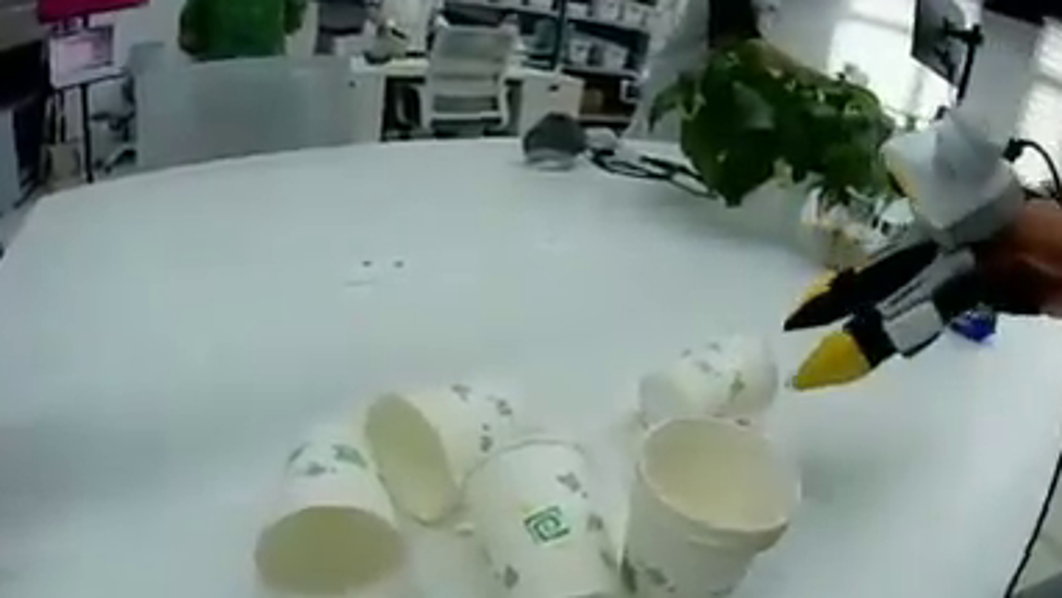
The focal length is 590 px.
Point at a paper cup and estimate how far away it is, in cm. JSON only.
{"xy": [432, 438], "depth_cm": 29.4}
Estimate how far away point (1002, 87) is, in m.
3.81
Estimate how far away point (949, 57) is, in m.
1.73
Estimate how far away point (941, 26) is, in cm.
162.1
